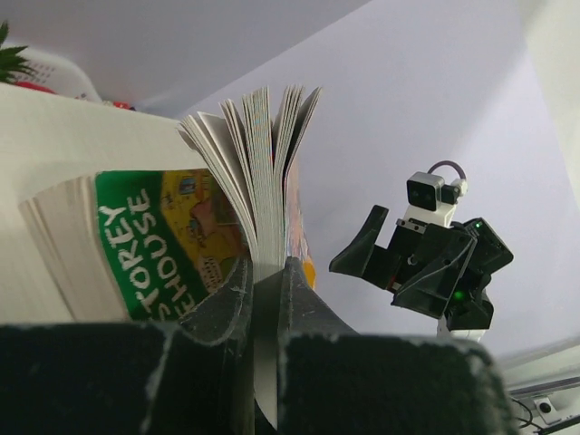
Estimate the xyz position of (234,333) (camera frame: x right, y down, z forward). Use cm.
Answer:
(-1.1, 2.2, 6.9)

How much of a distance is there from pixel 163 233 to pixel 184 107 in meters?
0.83

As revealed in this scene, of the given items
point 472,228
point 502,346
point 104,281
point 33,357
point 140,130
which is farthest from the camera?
point 502,346

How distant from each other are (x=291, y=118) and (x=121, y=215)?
0.10m

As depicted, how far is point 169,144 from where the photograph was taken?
0.986 ft

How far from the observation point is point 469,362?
33 mm

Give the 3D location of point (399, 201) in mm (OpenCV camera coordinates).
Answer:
(279, -46, 894)

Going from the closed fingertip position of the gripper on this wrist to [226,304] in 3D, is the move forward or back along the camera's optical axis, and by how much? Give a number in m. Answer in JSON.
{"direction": "back", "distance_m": 0.059}

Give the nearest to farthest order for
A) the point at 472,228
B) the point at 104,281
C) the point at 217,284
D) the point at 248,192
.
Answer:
the point at 248,192 < the point at 104,281 < the point at 217,284 < the point at 472,228

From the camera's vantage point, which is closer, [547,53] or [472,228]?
[472,228]

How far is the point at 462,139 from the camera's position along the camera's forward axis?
0.84m

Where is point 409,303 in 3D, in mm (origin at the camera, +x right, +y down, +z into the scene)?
(129, 89, 380)

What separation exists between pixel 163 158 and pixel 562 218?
0.95 metres

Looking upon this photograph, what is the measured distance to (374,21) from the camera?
0.81 meters

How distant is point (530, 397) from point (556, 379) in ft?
0.25

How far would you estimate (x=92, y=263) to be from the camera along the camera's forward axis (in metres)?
0.16

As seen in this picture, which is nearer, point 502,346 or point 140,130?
point 140,130

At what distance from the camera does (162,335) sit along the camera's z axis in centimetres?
3.4

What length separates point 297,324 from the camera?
0.253ft

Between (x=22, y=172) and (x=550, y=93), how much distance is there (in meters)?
1.02

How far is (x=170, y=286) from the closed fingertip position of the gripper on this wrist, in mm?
74

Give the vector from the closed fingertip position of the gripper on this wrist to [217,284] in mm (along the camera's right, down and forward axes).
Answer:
(-41, 25, 87)

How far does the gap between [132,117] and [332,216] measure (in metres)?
0.71

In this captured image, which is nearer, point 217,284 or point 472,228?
point 217,284

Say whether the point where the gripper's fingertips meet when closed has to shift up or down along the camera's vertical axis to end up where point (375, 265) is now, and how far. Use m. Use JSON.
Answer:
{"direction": "down", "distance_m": 0.044}

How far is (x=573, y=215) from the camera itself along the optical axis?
848mm

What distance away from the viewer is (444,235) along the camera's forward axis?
0.43 meters
